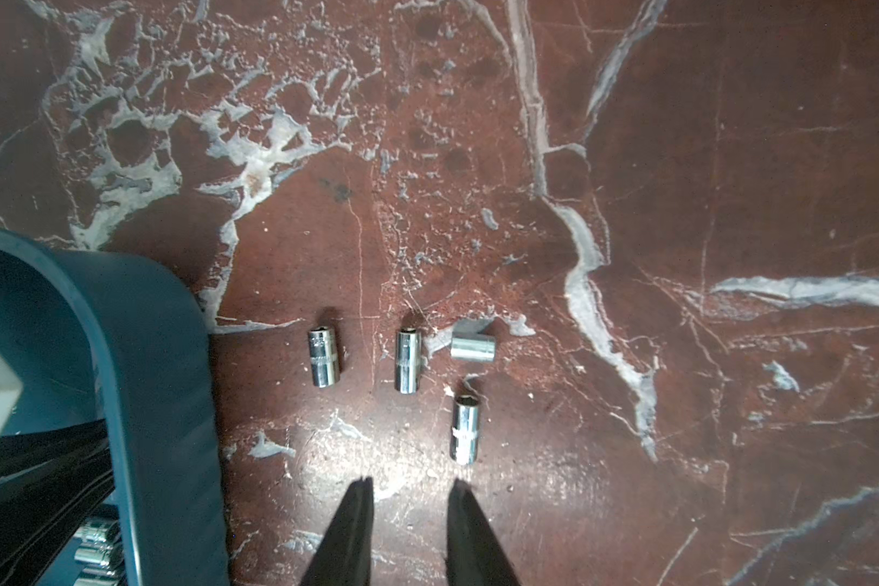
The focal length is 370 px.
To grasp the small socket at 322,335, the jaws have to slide left.
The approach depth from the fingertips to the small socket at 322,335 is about 7.9 cm.
